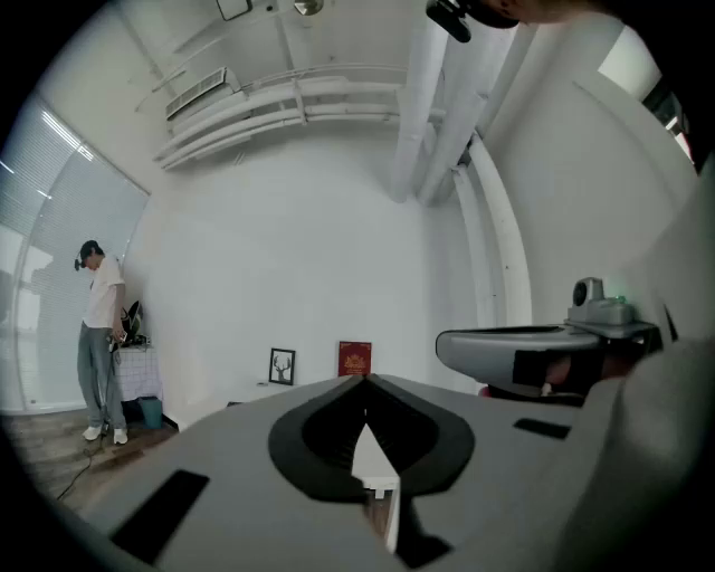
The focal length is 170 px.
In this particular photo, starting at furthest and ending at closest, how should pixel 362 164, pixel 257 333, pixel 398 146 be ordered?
pixel 362 164
pixel 257 333
pixel 398 146

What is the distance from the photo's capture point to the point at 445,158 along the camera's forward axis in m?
0.681

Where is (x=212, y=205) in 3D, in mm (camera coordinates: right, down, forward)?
(-1407, -802, 1220)

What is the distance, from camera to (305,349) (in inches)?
35.44

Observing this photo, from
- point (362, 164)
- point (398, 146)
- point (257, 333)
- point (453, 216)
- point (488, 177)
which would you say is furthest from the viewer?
point (362, 164)

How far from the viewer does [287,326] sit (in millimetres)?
932

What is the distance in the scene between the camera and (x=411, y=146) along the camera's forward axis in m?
0.679

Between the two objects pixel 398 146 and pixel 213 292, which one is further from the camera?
pixel 213 292

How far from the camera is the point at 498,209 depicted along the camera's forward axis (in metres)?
0.480

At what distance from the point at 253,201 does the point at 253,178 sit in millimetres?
331

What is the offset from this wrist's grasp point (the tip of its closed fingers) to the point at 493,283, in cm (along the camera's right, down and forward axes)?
(50.5, -7.3, 43.7)

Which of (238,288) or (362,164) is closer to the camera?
(238,288)

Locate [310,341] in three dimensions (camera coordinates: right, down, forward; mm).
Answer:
(-278, 301, 910)

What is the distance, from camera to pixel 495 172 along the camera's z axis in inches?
19.28

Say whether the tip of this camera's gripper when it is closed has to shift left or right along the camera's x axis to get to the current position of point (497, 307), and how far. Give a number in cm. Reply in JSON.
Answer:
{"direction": "right", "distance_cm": 50.2}

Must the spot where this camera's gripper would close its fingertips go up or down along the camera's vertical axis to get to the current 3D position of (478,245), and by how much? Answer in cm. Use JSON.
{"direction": "up", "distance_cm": 24.0}

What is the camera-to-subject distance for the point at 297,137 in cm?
136.1

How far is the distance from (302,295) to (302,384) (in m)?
0.519

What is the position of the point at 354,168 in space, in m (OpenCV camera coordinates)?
(-0.036, -0.972, 1.193)

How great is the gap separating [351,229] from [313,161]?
2.722 feet

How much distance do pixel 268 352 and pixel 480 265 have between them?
1.192m

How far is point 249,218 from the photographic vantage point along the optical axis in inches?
44.68

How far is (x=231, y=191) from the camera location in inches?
48.61

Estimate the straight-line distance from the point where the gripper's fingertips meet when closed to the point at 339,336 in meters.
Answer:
0.838

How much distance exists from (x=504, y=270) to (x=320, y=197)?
1193 mm

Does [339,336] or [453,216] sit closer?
[339,336]

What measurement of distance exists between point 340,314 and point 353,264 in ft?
1.009
